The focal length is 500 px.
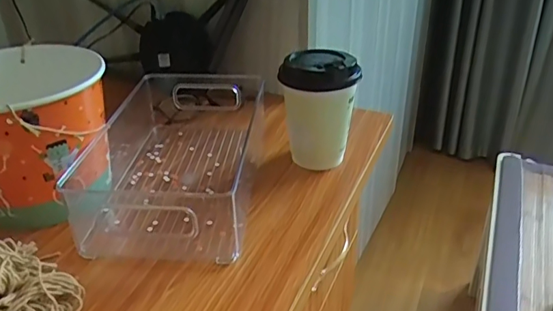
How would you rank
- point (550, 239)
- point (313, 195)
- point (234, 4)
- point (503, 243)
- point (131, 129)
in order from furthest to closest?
1. point (503, 243)
2. point (550, 239)
3. point (234, 4)
4. point (131, 129)
5. point (313, 195)

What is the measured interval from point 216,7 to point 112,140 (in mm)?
244

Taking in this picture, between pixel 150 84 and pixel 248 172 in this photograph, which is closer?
pixel 248 172

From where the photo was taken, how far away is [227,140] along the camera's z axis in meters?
0.620

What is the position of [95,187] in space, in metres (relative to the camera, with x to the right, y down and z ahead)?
(-0.185, 0.032, 0.507)

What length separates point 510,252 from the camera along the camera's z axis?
4.159ft

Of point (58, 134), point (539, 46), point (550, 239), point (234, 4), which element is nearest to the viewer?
point (58, 134)

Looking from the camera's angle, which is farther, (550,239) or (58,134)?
(550,239)

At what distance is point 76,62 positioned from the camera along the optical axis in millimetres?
505

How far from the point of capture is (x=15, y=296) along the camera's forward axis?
36.0cm

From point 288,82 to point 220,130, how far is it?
15.9 centimetres

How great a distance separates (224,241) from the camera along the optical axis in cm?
45.0

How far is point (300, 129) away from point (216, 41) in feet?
0.822

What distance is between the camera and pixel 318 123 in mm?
514

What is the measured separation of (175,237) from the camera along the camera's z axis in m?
0.459

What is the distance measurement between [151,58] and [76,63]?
24.5cm

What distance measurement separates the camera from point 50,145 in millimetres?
447

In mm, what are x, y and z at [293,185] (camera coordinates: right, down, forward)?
(19, 33, 542)

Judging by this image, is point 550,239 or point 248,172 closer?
point 248,172

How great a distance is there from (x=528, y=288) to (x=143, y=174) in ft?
2.584

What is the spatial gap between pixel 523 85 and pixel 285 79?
1084mm

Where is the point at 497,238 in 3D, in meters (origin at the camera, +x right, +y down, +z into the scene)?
(0.556, 0.209, 1.251)

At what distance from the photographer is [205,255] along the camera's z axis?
438 millimetres
